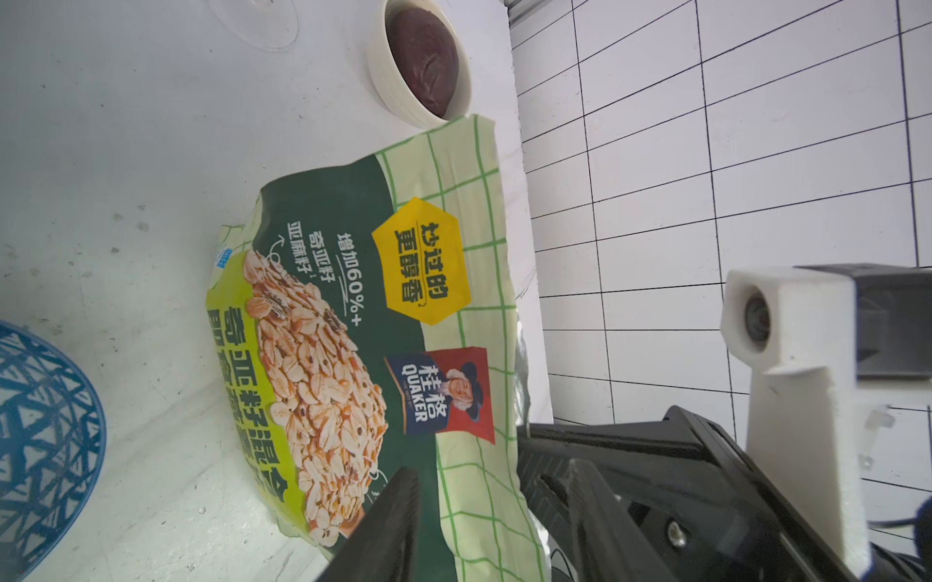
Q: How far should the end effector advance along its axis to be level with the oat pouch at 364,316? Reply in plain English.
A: That'd be 6.3 cm.
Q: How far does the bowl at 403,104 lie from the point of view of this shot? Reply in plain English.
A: Maybe 29.3 cm.
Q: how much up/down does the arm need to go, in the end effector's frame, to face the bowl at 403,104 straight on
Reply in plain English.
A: Shift 9.6 cm up to line up.
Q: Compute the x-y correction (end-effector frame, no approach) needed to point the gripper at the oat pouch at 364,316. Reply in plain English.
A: 5.0 cm left and 1.2 cm up should do it.
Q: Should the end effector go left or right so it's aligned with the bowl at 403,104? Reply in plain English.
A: I'd say left.
